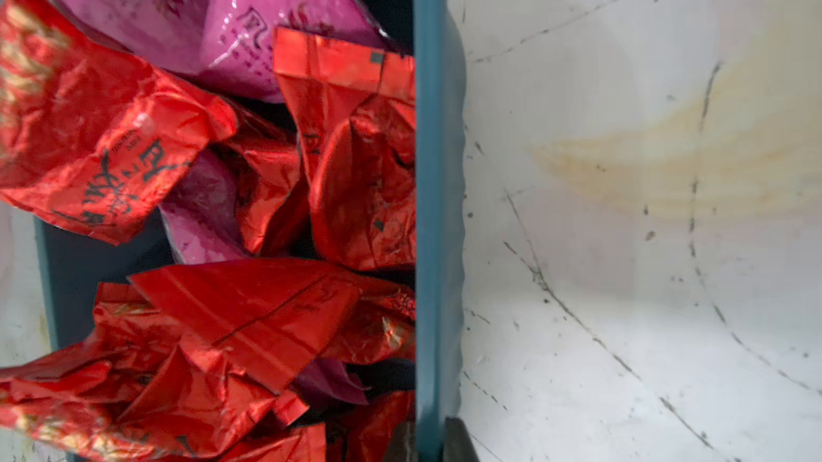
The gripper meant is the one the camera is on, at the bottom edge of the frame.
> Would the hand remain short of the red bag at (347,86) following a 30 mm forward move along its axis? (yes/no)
Yes.
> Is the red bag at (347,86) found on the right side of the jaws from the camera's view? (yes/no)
No.
